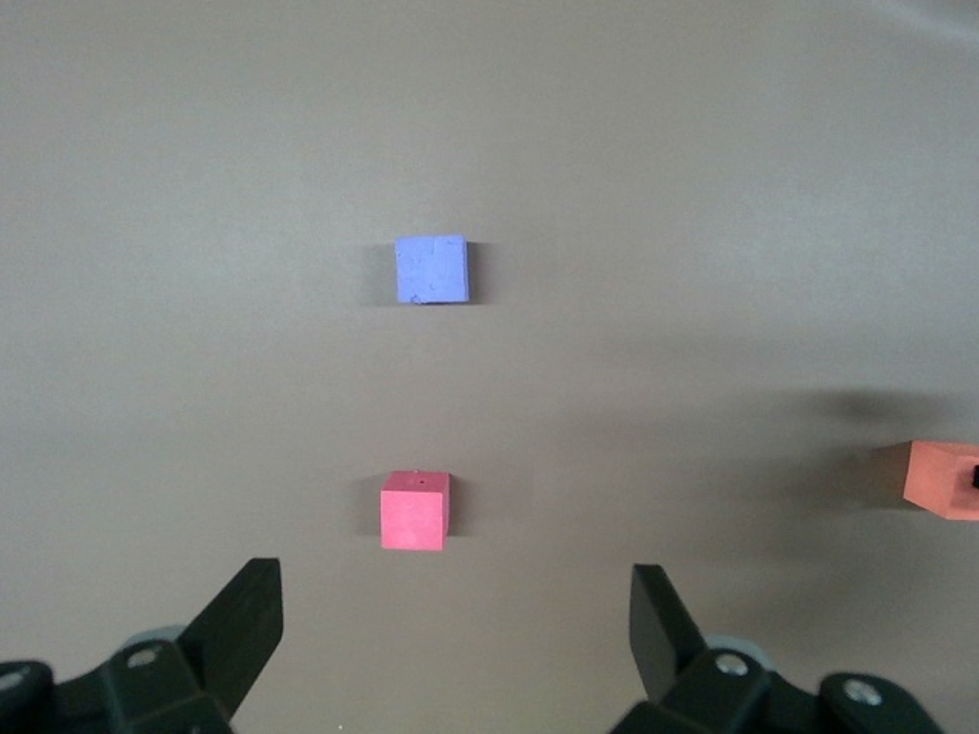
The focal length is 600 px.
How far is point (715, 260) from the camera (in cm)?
58.4
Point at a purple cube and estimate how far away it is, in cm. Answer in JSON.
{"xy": [430, 271], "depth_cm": 53.4}
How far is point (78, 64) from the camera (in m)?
0.568
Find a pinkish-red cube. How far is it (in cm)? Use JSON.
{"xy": [415, 511], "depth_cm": 56.6}
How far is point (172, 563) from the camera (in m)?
0.640
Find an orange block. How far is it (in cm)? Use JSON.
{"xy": [938, 479], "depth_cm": 56.9}
